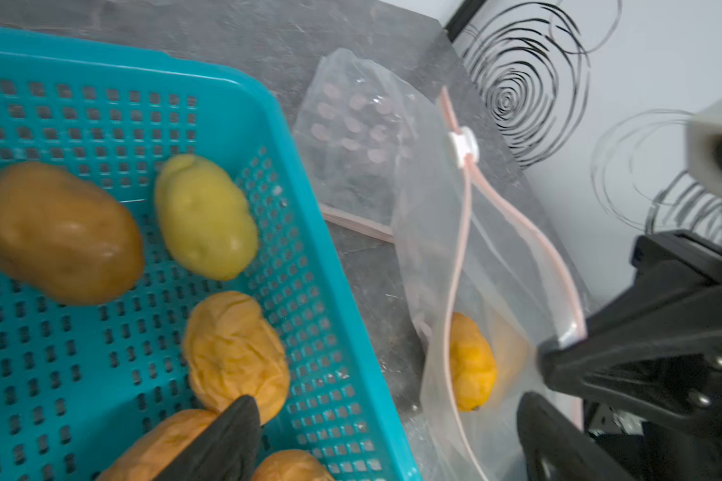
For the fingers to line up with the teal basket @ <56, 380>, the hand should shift 7.8 in left.
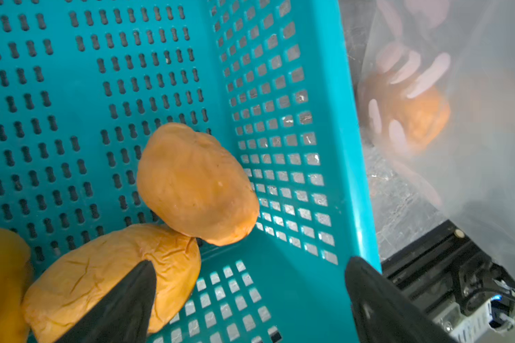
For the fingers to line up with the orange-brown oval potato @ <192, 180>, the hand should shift 1.2 in left.
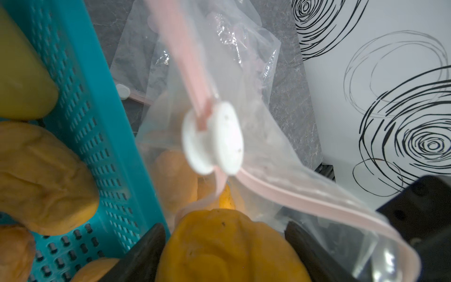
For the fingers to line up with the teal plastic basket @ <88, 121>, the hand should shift 3.8 in left.
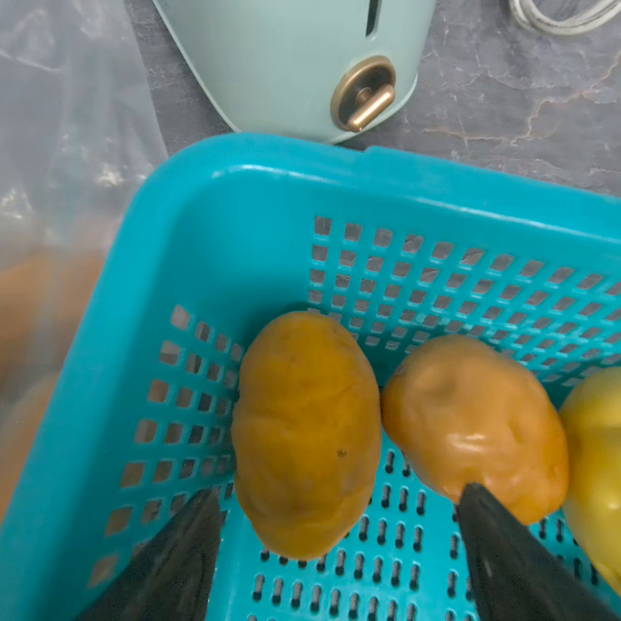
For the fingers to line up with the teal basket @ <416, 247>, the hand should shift 1.2 in right.
